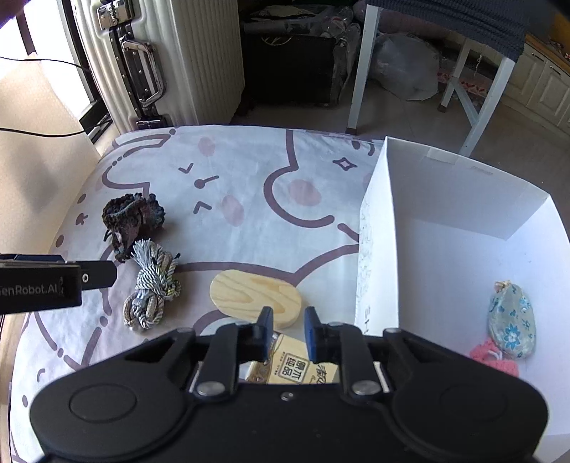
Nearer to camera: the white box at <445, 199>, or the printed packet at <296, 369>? The closer one is the printed packet.
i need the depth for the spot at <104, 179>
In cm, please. The spot at <104, 179> sits about 37.1 cm away.
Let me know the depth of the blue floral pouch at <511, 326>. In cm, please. Maybe 21.7 cm.
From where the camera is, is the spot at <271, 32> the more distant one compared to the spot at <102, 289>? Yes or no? yes
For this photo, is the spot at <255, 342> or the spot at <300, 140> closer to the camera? The spot at <255, 342>, I think.
